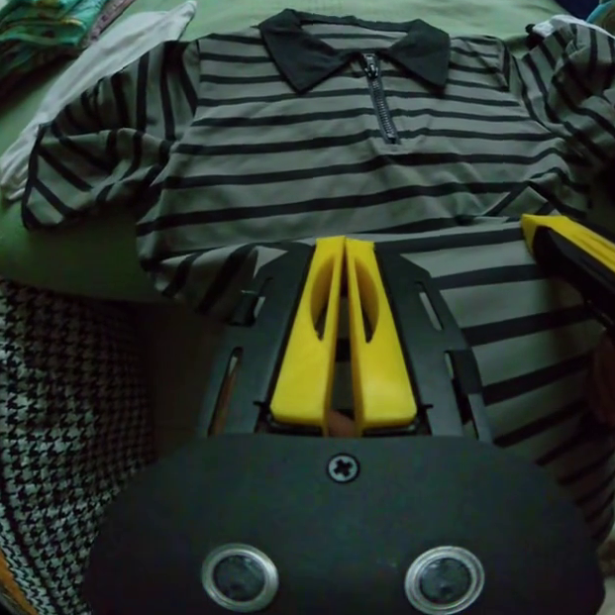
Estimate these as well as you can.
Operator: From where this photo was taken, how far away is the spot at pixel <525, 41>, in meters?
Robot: 0.21 meters
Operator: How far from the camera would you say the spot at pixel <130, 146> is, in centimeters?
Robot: 20 centimeters
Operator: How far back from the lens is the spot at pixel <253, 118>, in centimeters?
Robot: 22 centimeters
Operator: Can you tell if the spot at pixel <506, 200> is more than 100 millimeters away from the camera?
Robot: Yes
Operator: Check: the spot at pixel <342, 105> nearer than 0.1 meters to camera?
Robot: No
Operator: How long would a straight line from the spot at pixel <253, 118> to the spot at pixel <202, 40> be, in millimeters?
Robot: 134 millimeters
